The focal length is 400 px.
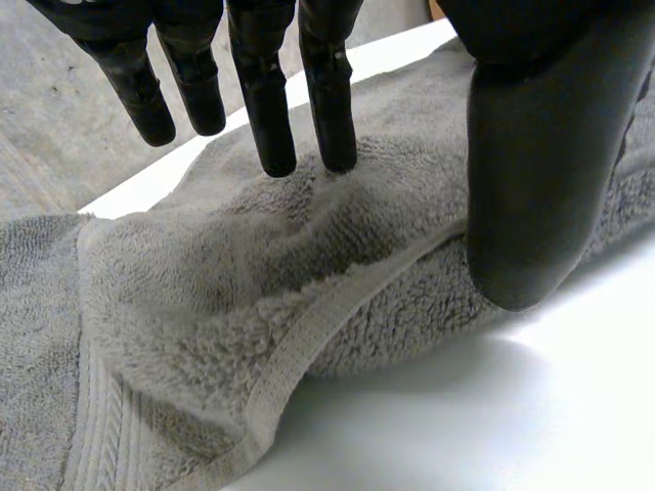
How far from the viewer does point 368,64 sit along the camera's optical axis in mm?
617

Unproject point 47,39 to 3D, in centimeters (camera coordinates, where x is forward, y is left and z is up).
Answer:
(54.6, 38.5, 28.8)

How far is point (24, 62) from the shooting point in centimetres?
52.9

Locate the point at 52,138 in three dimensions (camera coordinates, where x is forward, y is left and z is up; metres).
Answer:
(0.558, 0.387, 0.155)

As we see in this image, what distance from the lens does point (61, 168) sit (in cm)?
56.9

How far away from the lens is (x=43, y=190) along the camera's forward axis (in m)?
0.56

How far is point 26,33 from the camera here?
529 mm

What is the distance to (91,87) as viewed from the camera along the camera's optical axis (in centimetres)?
58.9

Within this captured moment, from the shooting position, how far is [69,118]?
0.57 m

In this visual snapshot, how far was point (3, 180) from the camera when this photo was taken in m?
0.52

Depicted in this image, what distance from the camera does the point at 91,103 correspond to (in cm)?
59.1

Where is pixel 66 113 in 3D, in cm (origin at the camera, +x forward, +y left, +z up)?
(56.8, 37.4, 19.4)
